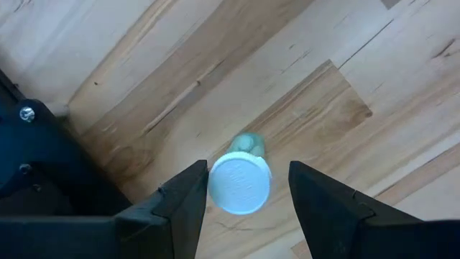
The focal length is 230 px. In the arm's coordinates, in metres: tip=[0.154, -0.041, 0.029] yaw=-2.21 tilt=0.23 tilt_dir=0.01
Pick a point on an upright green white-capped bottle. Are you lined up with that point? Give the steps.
Upright green white-capped bottle: at (241, 179)
Going straight down, the gripper lands at: (253, 172)
Error right in the picture ≈ -0.005 m
Error up in the picture ≈ 0.001 m
Picture right, in the arm's axes = (cos(yaw), sin(yaw)) = (cos(-2.21), sin(-2.21)) = (-0.597, -0.803)
Picture up, in the arm's axes = (-sin(yaw), cos(yaw)) = (0.803, -0.597)
Move = error right × picture right + error up × picture up = -0.005 × (-0.597, -0.803) + 0.001 × (0.803, -0.597) = (0.004, 0.003) m
New position = tip + move = (0.154, -0.041) + (0.004, 0.003) = (0.158, -0.038) m
Length of the move = √(0.004² + 0.003²) = 0.005 m
Lined up (within 0.02 m)? 0.005 < 0.02, so yes
